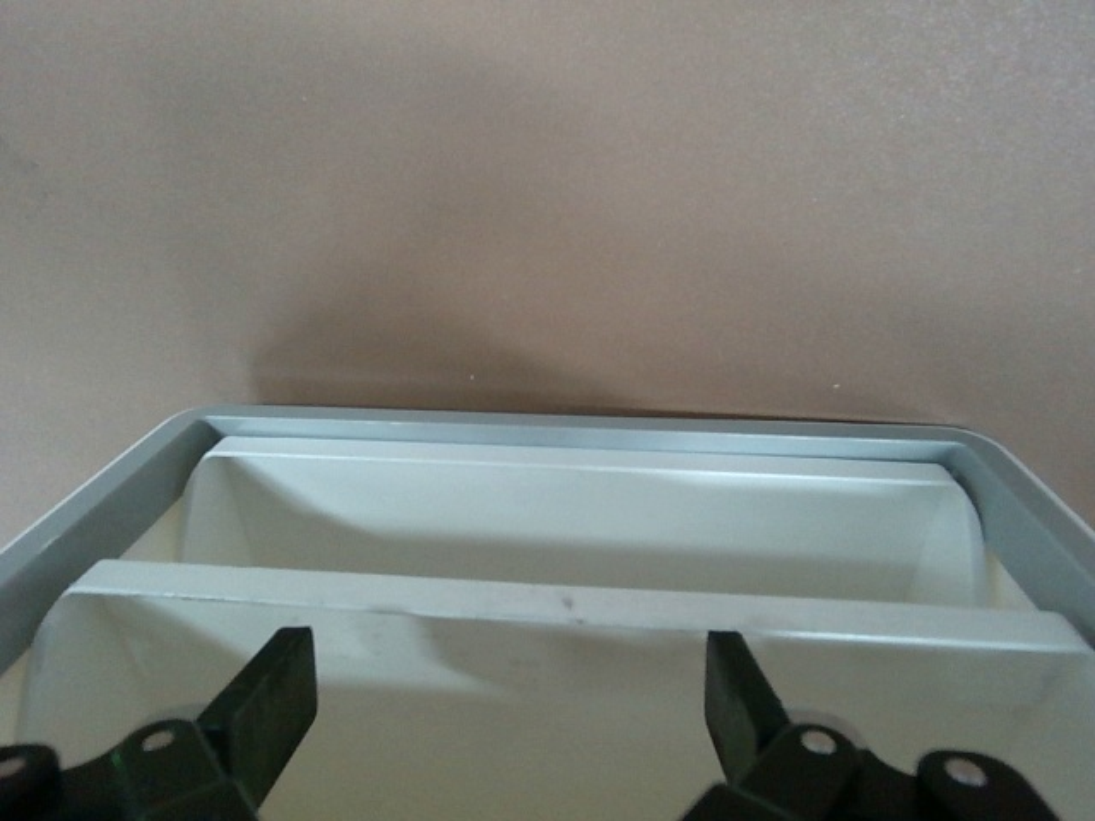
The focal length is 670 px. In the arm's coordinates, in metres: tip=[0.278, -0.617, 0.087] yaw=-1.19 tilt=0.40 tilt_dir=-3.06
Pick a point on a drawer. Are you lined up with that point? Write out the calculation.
Drawer: at (567, 599)
Going straight down, the gripper lands at: (511, 668)
Gap right in the picture ~ 0.014 m
Gap up in the picture ~ 0.020 m
Picture right, in the arm's axes = (cos(yaw), sin(yaw)) = (cos(-1.19), sin(-1.19)) = (0.372, -0.928)
Picture up, in the arm's axes = (-sin(yaw), cos(yaw)) = (0.928, 0.372)
Move = gap right * picture right + gap up * picture up = 0.014 * (0.372, -0.928) + 0.020 * (0.928, 0.372) = (0.024, -0.006) m
New position = tip + move = (0.278, -0.617) + (0.024, -0.006) = (0.302, -0.623) m
Distance to move = sqrt(0.024**2 + (-0.006)**2) = 0.025 m
Lined up (within 0.02 m)? 0.025 >= 0.02, so no
